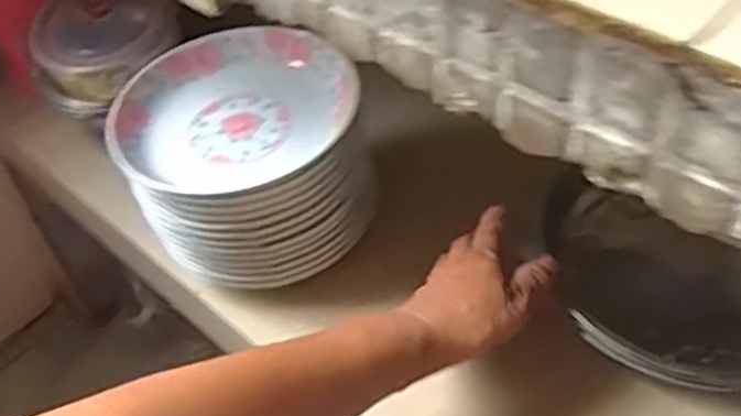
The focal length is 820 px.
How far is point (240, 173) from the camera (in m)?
0.559
